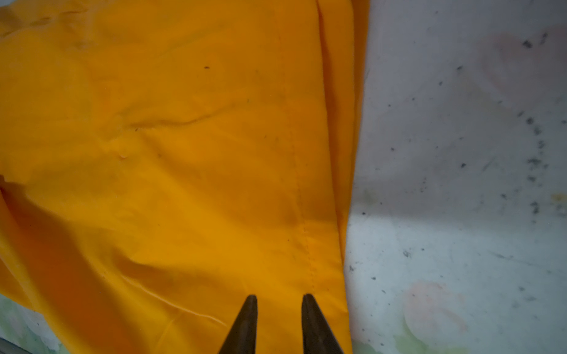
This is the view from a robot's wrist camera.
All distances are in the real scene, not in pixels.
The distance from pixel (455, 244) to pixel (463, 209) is 0.019 metres.
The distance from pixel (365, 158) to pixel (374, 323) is 0.106 metres.
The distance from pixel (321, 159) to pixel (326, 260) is 0.064 metres.
